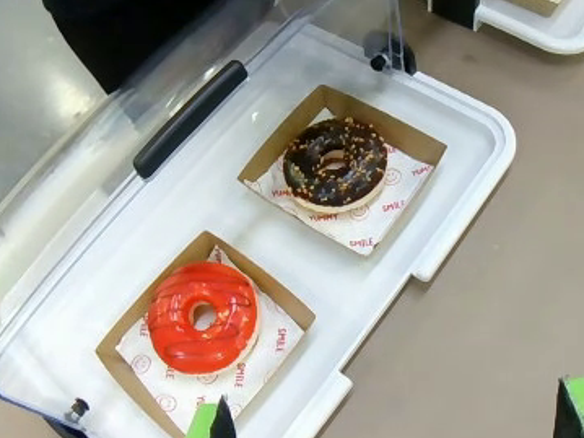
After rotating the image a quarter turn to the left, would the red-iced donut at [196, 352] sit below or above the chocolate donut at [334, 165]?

Below

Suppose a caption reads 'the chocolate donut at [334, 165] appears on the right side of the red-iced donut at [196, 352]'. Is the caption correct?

Yes

